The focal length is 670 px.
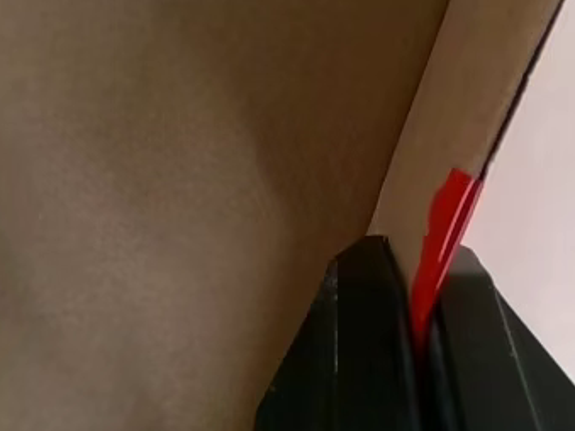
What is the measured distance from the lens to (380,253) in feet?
0.264

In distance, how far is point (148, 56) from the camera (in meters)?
0.116

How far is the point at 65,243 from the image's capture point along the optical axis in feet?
0.408

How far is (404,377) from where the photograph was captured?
0.207ft

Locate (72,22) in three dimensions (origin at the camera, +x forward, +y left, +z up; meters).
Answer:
(0.113, 0.035, 0.032)

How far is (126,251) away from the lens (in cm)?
12.6

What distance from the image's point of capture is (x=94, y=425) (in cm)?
13.5

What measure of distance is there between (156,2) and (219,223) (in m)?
0.040

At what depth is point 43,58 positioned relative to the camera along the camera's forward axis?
0.375 ft

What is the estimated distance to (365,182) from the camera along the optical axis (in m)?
0.120

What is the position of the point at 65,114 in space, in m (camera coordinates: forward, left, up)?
(0.117, 0.038, 0.017)

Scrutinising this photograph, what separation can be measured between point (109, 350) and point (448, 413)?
86 millimetres

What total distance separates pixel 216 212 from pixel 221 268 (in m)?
0.011

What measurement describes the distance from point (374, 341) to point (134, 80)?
0.232 ft

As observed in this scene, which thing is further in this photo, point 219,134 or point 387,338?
point 219,134

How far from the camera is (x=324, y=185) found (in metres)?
0.120

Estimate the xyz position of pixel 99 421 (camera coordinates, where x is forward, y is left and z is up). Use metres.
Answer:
(0.135, 0.036, -0.040)

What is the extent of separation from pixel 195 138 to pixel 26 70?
3.0 centimetres

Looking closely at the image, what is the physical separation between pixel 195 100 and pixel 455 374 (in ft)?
0.239

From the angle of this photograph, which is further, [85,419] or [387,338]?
[85,419]
